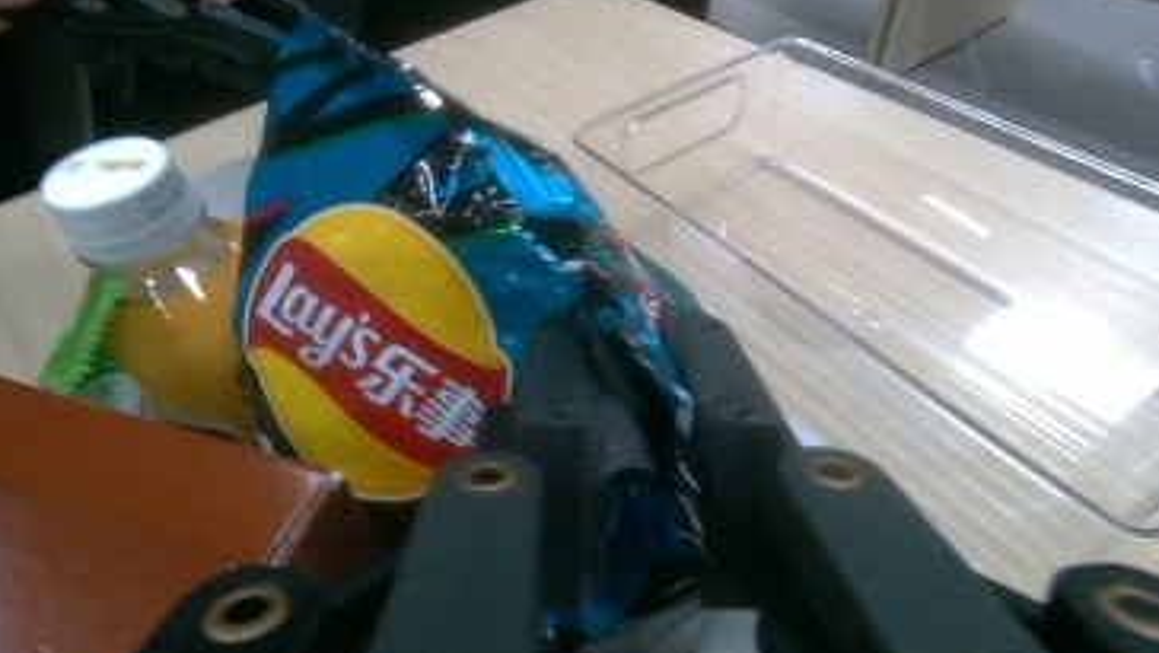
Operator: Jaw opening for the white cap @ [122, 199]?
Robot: That'd be about 0.029m.
